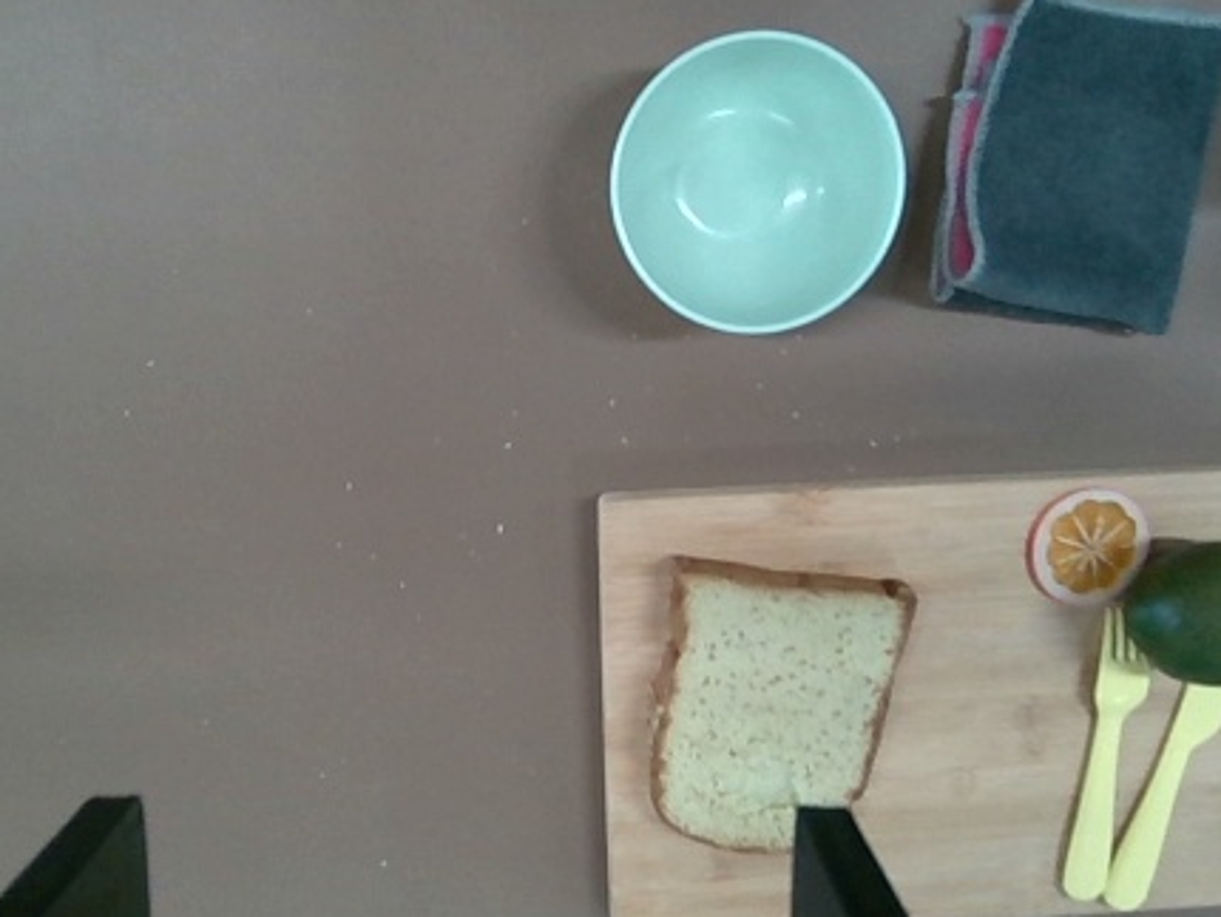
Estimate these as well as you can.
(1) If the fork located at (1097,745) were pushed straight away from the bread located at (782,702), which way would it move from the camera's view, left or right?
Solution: right
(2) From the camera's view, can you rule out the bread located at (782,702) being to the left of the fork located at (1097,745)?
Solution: no
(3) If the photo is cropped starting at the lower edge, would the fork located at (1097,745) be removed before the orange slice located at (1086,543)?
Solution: yes
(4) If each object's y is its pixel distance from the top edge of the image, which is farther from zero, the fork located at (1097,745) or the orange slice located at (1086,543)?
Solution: the fork
